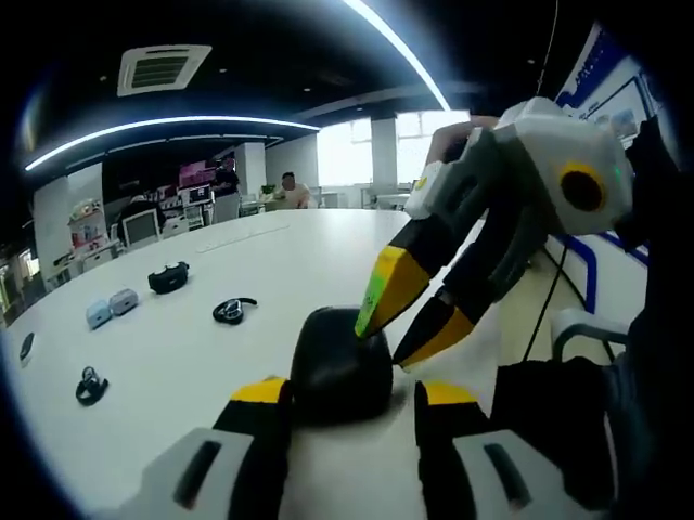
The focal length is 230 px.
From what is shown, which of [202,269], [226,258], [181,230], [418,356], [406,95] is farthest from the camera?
[406,95]

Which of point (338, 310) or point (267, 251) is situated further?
point (267, 251)

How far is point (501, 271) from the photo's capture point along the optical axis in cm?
11.0

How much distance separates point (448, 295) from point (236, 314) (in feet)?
0.58

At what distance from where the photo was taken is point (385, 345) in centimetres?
11.7

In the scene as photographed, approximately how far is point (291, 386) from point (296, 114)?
17.408ft

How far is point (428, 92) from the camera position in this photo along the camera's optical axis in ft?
9.82

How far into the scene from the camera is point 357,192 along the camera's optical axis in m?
4.91

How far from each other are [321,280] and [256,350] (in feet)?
0.45

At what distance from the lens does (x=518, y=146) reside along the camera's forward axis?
76 millimetres

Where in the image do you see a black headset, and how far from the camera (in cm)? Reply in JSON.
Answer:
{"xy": [168, 277], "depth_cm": 25.4}

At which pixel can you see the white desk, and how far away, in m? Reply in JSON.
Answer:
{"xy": [217, 271], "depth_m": 0.330}

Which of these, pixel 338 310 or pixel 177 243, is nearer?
pixel 338 310

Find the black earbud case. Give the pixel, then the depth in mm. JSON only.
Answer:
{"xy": [338, 366], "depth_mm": 99}

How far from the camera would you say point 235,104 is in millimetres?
2802

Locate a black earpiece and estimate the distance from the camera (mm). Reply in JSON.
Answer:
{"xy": [231, 311], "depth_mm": 195}

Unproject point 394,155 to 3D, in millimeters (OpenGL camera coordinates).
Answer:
(868, 2459, -4277)

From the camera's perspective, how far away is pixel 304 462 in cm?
7.8

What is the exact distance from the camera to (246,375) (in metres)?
0.13

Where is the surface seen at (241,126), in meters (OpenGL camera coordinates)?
(-2.495, 3.304, -3.914)

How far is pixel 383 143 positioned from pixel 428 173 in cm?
506.6
